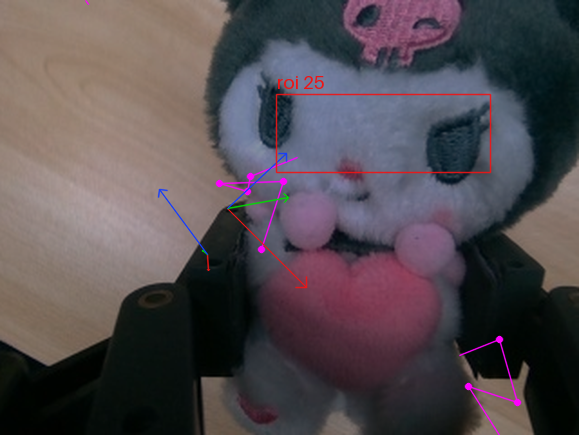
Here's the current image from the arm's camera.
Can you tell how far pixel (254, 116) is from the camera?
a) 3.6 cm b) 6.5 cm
b)
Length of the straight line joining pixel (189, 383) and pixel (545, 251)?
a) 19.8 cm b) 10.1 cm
a)
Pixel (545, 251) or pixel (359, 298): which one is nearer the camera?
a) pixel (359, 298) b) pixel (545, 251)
a)
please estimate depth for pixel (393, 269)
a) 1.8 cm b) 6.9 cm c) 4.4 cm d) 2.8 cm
b)
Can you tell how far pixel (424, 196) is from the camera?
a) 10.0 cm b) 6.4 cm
b)
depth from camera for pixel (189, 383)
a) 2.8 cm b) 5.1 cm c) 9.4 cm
b)
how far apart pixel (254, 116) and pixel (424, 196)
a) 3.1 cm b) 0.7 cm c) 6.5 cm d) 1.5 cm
a)
